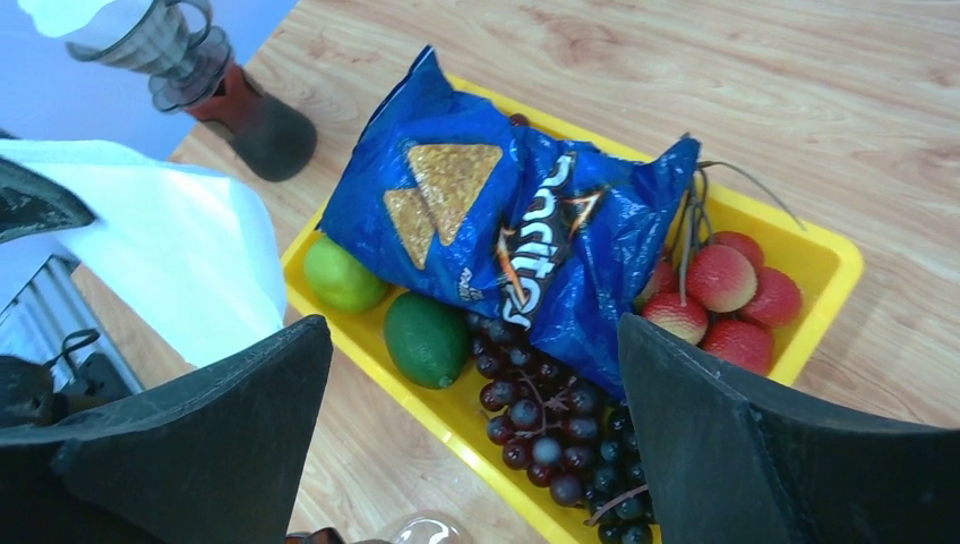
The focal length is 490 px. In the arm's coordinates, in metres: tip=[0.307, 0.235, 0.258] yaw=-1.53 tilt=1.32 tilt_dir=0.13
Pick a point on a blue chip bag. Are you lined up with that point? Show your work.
Blue chip bag: at (488, 212)
Going straight down, the gripper lands at: (565, 415)
Gap right in the picture ≈ -0.028 m
Gap up in the picture ≈ 0.120 m
Picture right, in the arm's axes = (cos(yaw), sin(yaw)) = (cos(-1.53), sin(-1.53)) = (0.041, -0.999)
Picture up, in the arm's axes = (-sin(yaw), cos(yaw)) = (0.999, 0.041)
Move = gap right × picture right + gap up × picture up = -0.028 × (0.041, -0.999) + 0.120 × (0.999, 0.041) = (0.119, 0.033) m
Goal = tip + move = (0.307, 0.235) + (0.119, 0.033) = (0.426, 0.268) m
Distance to move = √(0.119² + 0.033²) = 0.123 m
Lined up (within 0.02 m)? 0.123 ≥ 0.02, so no
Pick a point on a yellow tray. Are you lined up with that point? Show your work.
Yellow tray: at (814, 254)
Going straight down, the gripper lands at: (565, 415)
Gap right in the picture ≈ 0.162 m
Gap up in the picture ≈ 0.084 m
Picture right, in the arm's axes = (cos(yaw), sin(yaw)) = (cos(-1.53), sin(-1.53)) = (0.041, -0.999)
Picture up, in the arm's axes = (-sin(yaw), cos(yaw)) = (0.999, 0.041)
Move = gap right × picture right + gap up × picture up = 0.162 × (0.041, -0.999) + 0.084 × (0.999, 0.041) = (0.091, -0.158) m
Goal = tip + move = (0.307, 0.235) + (0.091, -0.158) = (0.398, 0.077) m
Distance to move = √(0.091² + (-0.158)²) = 0.182 m
Lined up (within 0.02 m)? 0.182 ≥ 0.02, so no
